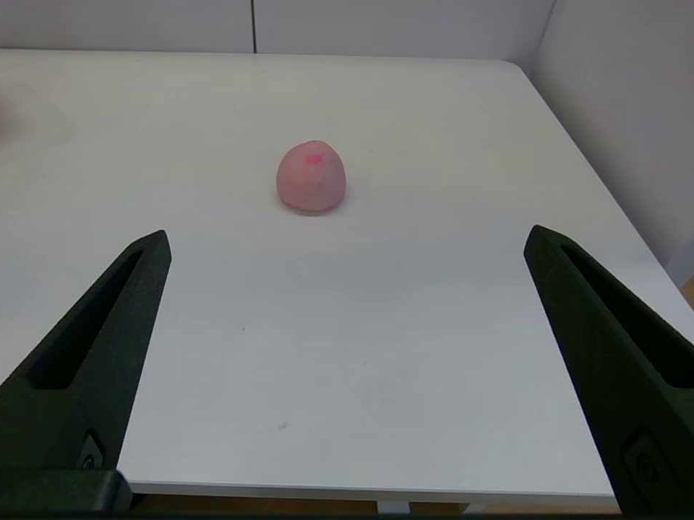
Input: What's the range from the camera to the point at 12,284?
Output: About 12.3 inches
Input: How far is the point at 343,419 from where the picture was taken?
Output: About 10.3 inches
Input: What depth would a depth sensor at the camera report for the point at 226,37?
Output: About 25.2 inches
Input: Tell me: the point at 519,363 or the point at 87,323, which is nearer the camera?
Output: The point at 87,323
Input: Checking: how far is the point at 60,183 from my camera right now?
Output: About 15.9 inches
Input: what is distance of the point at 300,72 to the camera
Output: About 24.3 inches
